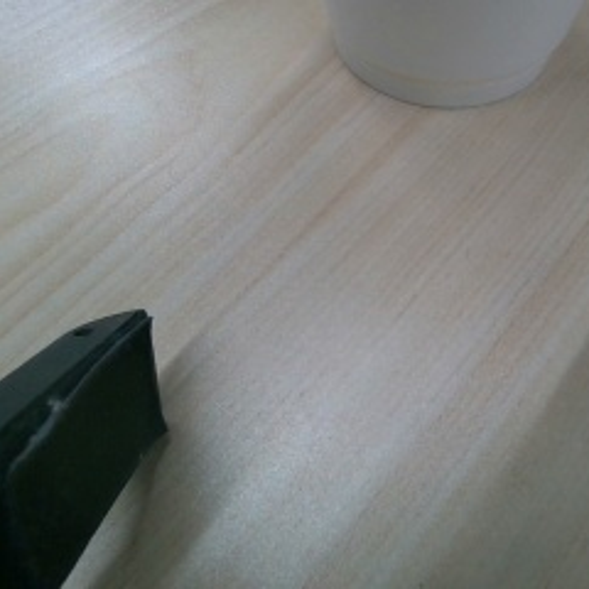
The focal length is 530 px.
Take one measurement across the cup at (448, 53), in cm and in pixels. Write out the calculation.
Physical size ≈ 5.2 cm
Endpoints: (339, 53), (548, 53)
Apparent size = 548 − 339 = 209 px
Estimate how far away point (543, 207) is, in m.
0.121
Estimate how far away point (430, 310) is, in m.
0.109
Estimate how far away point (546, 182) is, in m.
0.124
